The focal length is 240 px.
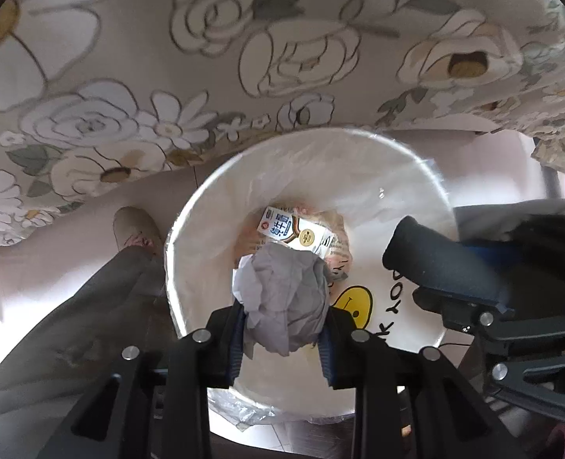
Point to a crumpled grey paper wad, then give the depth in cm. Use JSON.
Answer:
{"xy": [285, 301], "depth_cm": 8.1}

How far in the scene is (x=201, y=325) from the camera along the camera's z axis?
0.564 feet

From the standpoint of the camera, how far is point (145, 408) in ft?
0.158

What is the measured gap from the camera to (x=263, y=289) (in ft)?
0.283

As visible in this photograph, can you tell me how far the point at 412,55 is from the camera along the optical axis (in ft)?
0.282

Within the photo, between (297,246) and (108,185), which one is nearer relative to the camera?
(108,185)

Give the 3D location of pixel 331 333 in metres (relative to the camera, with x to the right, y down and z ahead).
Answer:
(0.018, 0.038, 0.081)

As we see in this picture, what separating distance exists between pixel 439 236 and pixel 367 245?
0.236 metres

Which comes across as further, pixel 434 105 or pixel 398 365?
pixel 434 105

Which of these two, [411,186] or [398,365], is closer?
[398,365]

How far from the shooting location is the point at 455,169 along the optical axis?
1.595 ft

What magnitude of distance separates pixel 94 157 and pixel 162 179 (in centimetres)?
34.1

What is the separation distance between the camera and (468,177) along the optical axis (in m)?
0.493

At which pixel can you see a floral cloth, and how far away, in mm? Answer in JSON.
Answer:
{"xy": [163, 69], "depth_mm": 67}

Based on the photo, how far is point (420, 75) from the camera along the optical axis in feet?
0.337

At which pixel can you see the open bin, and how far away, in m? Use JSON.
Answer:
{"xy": [418, 191], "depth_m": 0.198}

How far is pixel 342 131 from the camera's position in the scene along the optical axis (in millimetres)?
165

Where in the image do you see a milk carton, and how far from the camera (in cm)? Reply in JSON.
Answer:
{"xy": [297, 234], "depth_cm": 36.8}

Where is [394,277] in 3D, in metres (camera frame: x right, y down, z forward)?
(0.142, 0.061, 0.278)

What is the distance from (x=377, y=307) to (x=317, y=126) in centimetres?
23.4

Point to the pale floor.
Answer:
(65, 246)

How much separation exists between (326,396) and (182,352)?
0.182 metres

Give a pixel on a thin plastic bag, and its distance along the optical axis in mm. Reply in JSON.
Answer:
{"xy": [242, 410], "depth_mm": 145}
